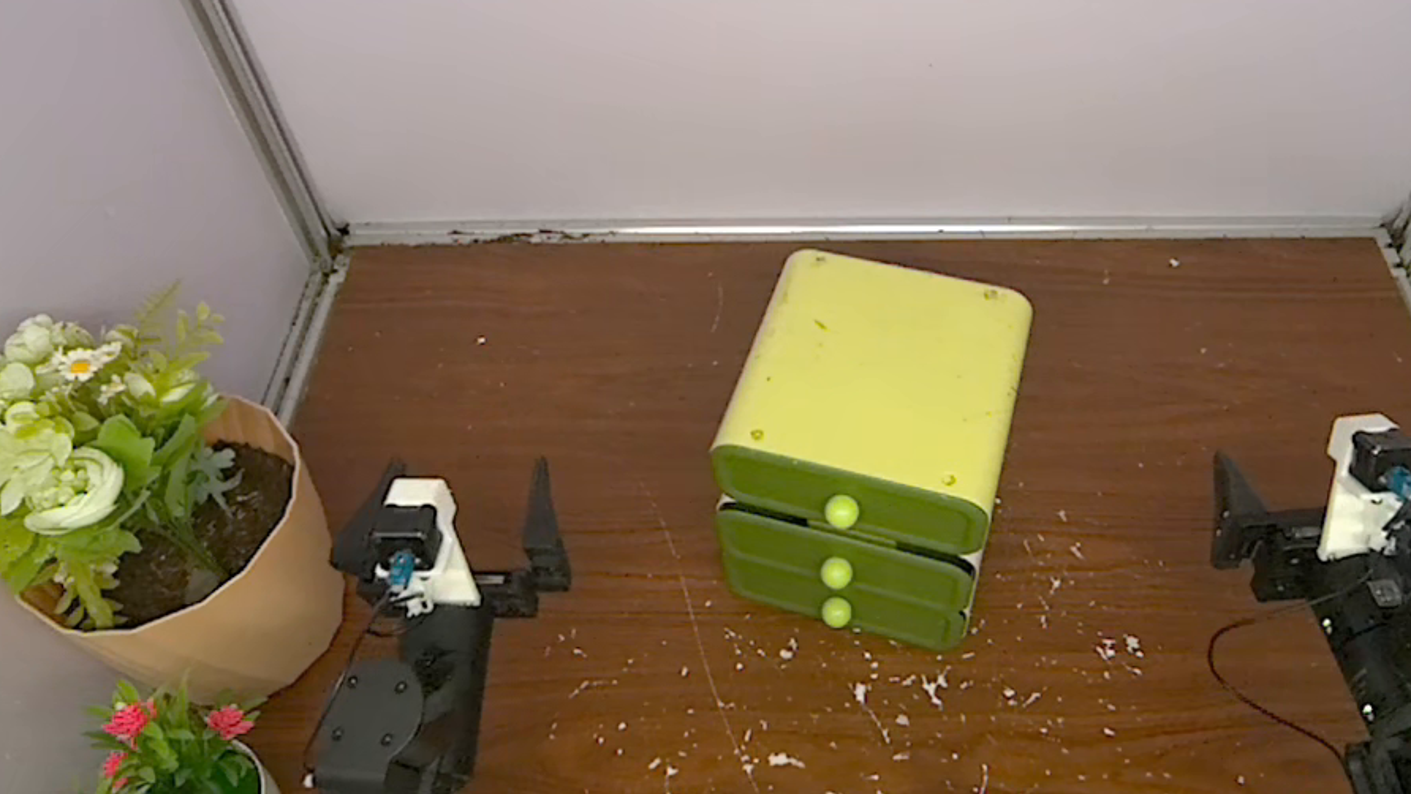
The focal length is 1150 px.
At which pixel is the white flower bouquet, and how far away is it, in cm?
(83, 456), 69.0 cm
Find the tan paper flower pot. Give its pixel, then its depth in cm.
(231, 601), 77.7 cm
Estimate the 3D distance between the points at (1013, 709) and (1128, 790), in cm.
10.1
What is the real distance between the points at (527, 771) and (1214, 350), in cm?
74.3
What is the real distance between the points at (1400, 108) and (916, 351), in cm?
63.4
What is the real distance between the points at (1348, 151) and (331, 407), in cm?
106.6
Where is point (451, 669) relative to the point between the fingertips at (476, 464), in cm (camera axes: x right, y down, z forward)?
0.9, 11.5, -8.6
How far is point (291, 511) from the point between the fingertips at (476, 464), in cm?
15.2
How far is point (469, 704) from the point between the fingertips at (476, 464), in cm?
16.1
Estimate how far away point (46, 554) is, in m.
0.684
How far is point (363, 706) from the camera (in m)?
0.612
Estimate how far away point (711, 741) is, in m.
0.889
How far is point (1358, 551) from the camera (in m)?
0.719
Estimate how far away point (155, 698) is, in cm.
73.0
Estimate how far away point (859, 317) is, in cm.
86.8
